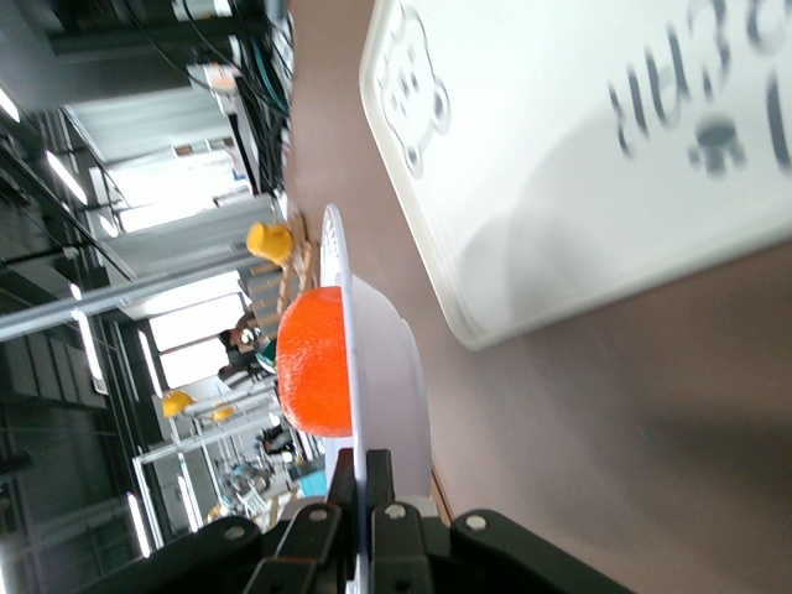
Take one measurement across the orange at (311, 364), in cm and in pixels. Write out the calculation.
Actual size ≈ 6.1 cm
Edge pixels: (306, 292), (317, 434)
Size in pixels = √((317 − 306)² + (434 − 292)²) = 142 px
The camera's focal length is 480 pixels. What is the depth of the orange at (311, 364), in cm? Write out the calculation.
Distance from the camera = focal length × actual size ÷ size in pixels = 480 × 6.1 ÷ 142 = 20.6 cm
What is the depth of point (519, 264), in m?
0.31
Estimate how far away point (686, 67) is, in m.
0.17
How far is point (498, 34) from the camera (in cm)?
26.0
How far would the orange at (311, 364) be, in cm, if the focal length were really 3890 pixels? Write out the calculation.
Distance from the camera = focal length × actual size ÷ size in pixels = 3890 × 6.1 ÷ 142 = 167.1 cm
